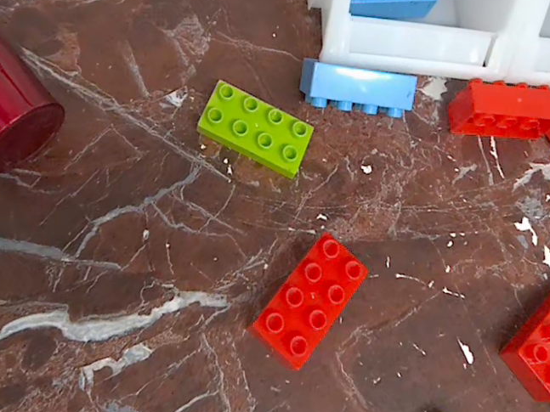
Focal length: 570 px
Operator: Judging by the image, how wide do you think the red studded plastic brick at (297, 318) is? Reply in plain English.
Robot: In reality, the red studded plastic brick at (297, 318) is 0.033 m wide.
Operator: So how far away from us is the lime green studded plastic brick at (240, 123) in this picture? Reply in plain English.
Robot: The camera is separated from the lime green studded plastic brick at (240, 123) by 0.333 m.
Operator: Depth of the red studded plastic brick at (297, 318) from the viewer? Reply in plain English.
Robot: The camera is separated from the red studded plastic brick at (297, 318) by 0.296 m.
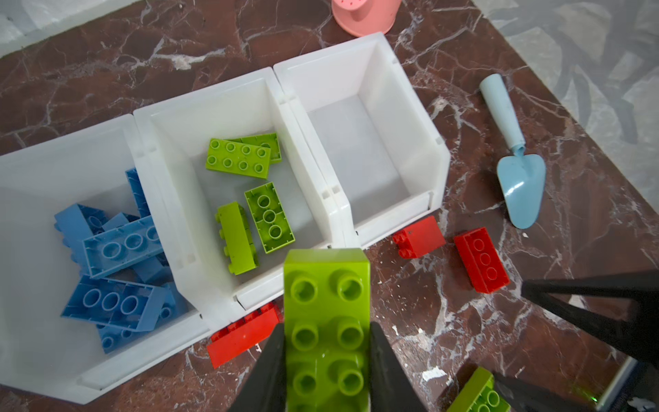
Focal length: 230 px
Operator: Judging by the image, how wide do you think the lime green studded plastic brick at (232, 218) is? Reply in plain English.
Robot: In reality, the lime green studded plastic brick at (232, 218) is 0.024 m wide.
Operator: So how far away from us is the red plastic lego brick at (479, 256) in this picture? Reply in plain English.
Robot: The camera is separated from the red plastic lego brick at (479, 256) by 0.263 m.
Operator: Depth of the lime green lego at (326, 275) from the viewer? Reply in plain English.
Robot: The camera is separated from the lime green lego at (326, 275) by 0.080 m.
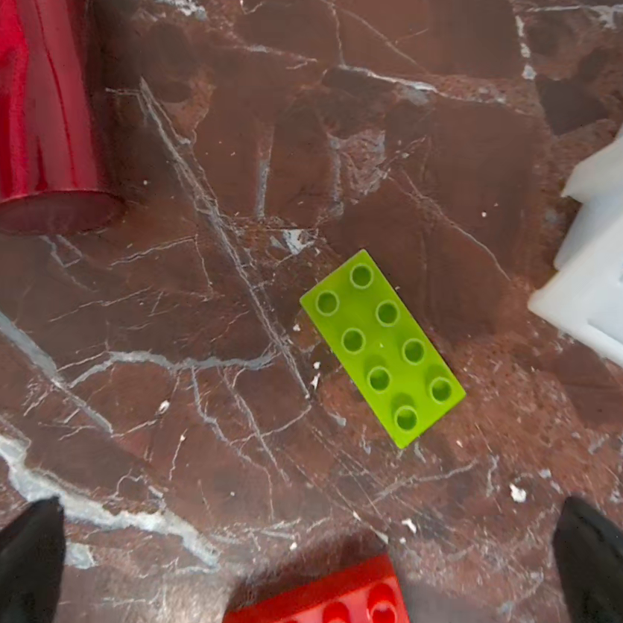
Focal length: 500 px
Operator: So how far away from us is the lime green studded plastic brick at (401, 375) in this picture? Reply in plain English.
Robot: The camera is separated from the lime green studded plastic brick at (401, 375) by 0.187 m.
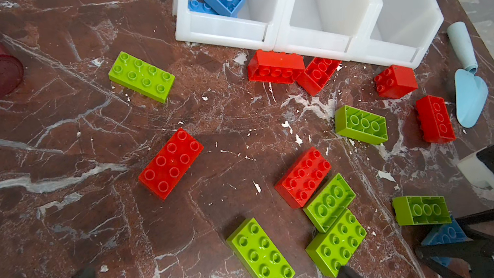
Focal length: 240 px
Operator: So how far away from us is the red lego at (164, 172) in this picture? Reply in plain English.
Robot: The camera is separated from the red lego at (164, 172) by 0.232 m.
